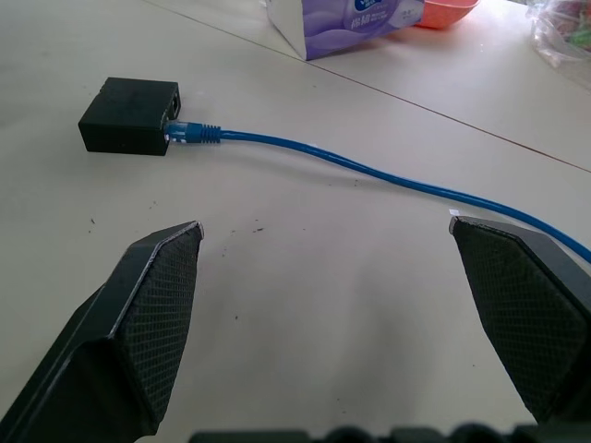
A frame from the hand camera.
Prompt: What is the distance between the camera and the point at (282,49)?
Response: 30.2 cm.

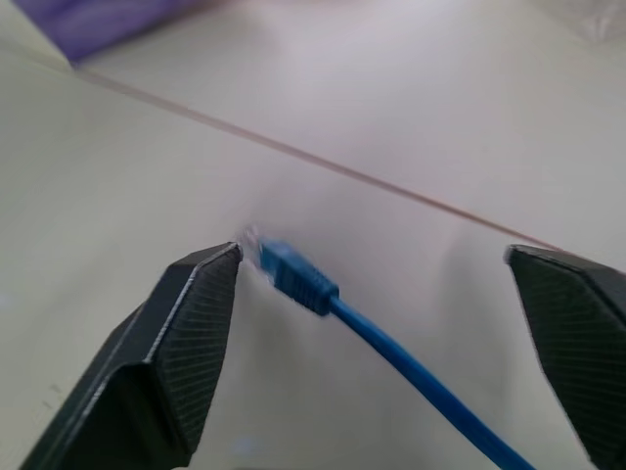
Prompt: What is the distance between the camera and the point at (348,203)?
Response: 13.5 cm.

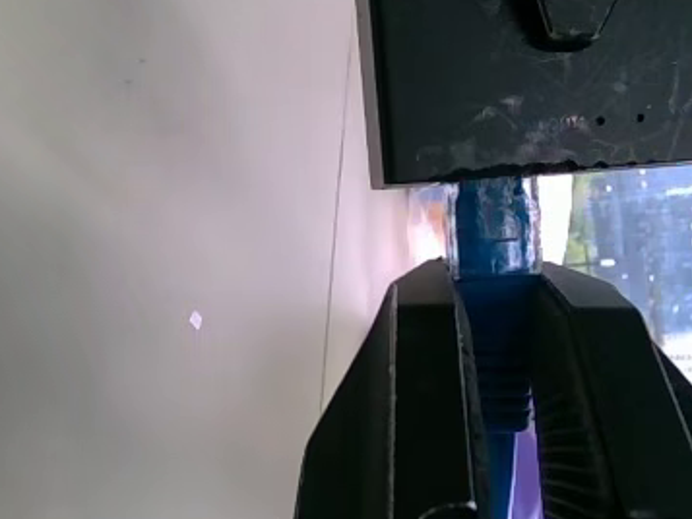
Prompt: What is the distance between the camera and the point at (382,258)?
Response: 35.9 cm.

